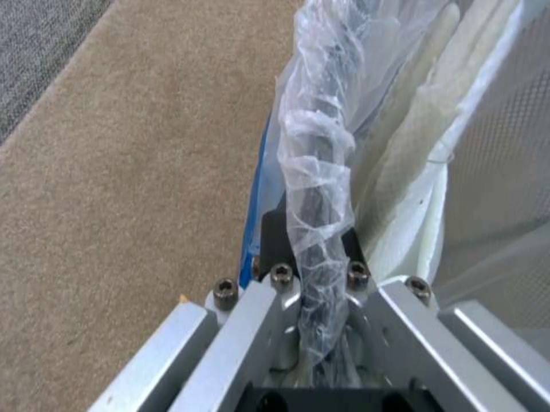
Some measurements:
Estimate the camera's range to pixel x=63, y=230. A rough figure will do.
0.30 metres

Tell me the distance between the camera and pixel x=82, y=157. A rough figure will do.
0.32 metres

Tell me the distance from the viewpoint to pixel x=145, y=252. A rough figure will do.
0.30 metres

From the camera, how far is pixel x=117, y=164? A rough figure will do.
0.32 metres

So how far away from us is pixel x=99, y=387 in this picture? A rough figure will do.
0.27 metres

